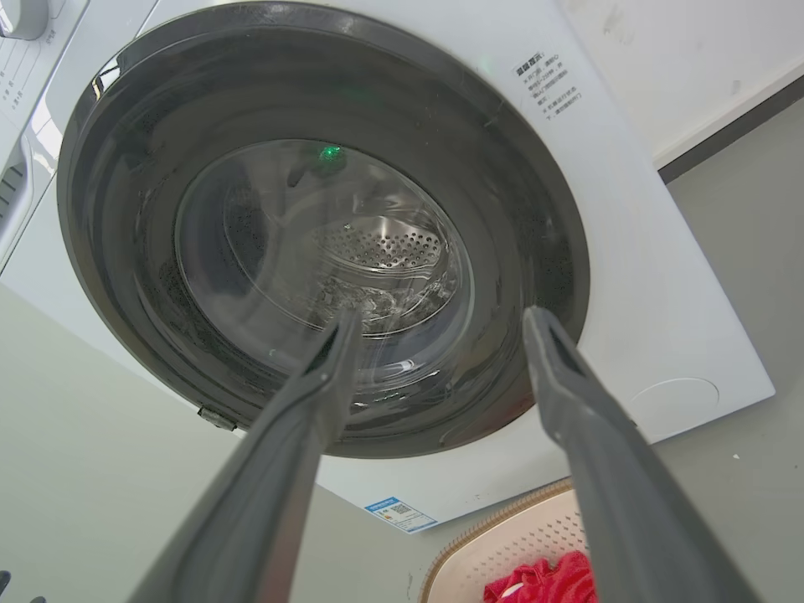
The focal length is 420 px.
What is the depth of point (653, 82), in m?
0.840
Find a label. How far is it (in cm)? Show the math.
Position in the image: (555, 93)
Edge pixels: (532, 56), (566, 110)
Size in the image = √((566 − 532)² + (110 − 56)²) = 64 px
Actual size ≈ 4.6 cm
Depth = focal length × actual size / size in the image = 420 × 4.6 / 64 = 30.2 cm
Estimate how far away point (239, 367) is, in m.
0.496
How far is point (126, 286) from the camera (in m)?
0.417
